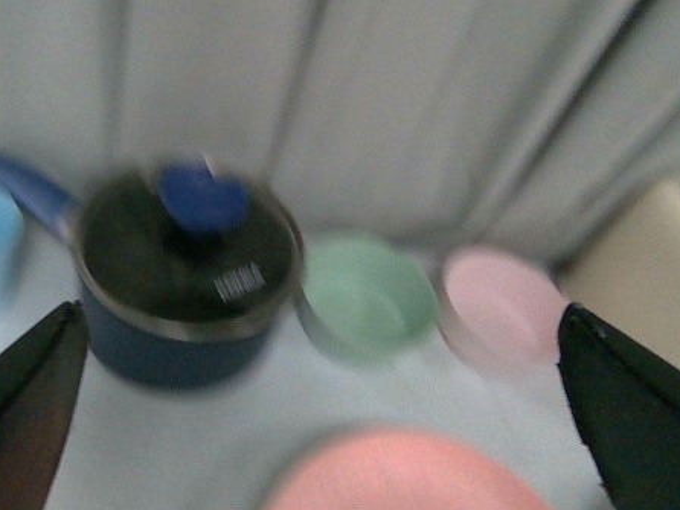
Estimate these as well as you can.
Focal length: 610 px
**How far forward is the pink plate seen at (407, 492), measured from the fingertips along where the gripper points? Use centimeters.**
16.9 centimetres

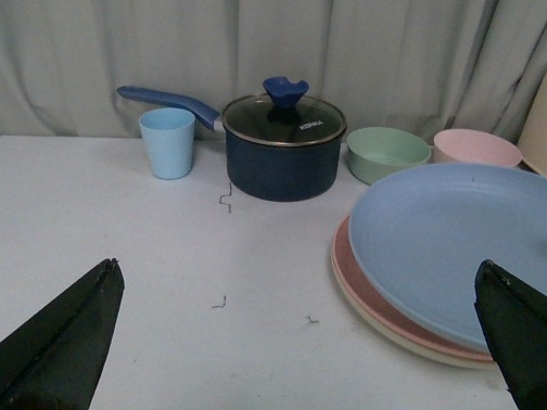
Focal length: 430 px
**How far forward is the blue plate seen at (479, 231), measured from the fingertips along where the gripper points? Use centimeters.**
30.1 centimetres

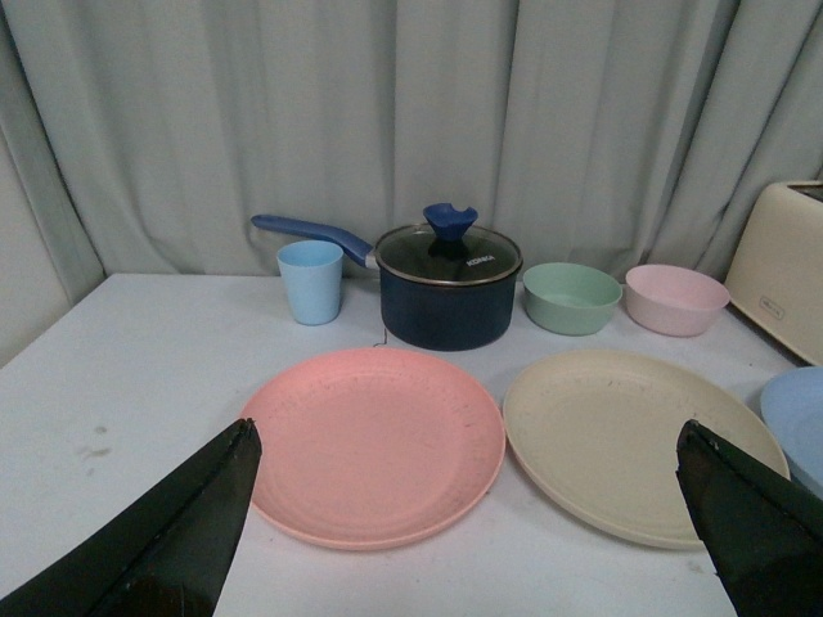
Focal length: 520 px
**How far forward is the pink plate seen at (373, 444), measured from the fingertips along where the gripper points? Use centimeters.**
25.5 centimetres

